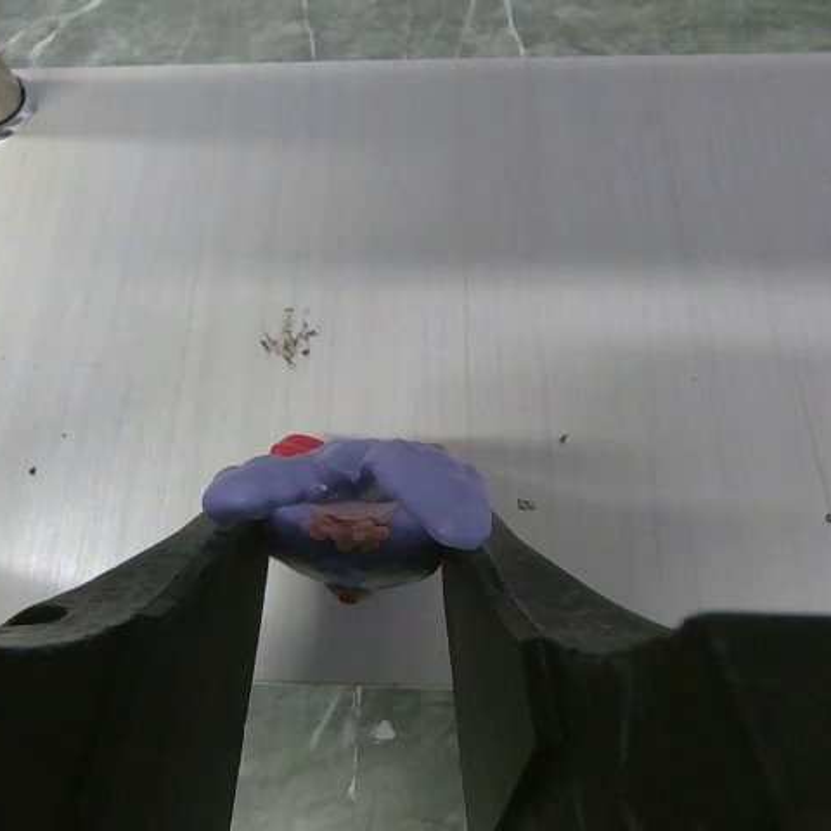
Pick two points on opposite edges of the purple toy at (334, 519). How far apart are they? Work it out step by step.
Real size: about 4.9 cm
Endpoints: (207, 515), (489, 526)
Size in the image = sqrt((489 - 207)^2 + (526 - 515)^2) = 282 px
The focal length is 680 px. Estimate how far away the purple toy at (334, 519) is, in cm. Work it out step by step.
Distance = focal length * real size / size in the image = 680 * 4.9 / 282 = 11.8 cm
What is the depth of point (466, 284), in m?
0.196
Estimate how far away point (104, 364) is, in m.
0.192
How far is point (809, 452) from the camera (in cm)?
17.2
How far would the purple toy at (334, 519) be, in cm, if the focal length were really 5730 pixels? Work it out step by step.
Distance = focal length * real size / size in the image = 5730 * 4.9 / 282 = 99.6 cm
